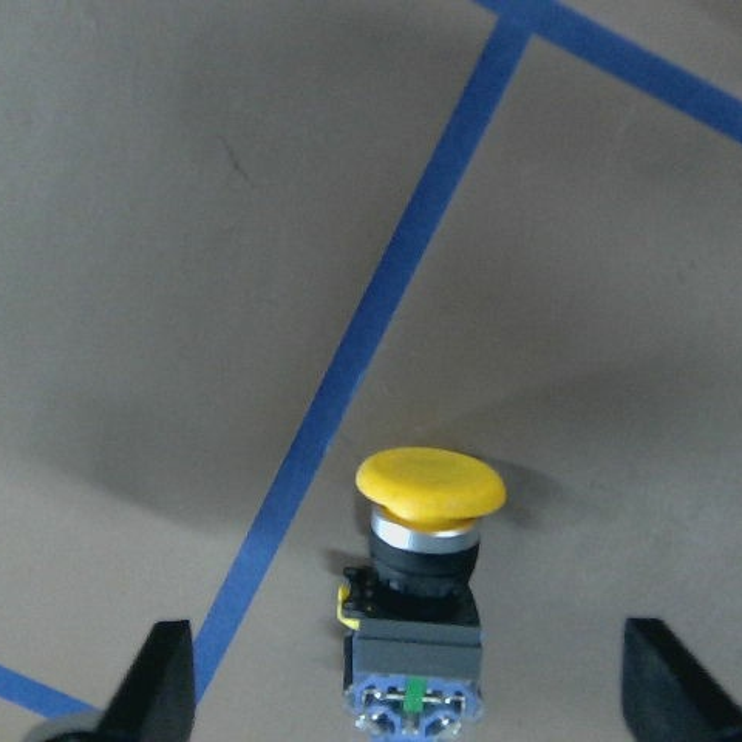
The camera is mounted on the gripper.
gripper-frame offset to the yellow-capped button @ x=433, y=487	0.6 centimeters to the right, then 2.9 centimeters up, then 1.5 centimeters forward
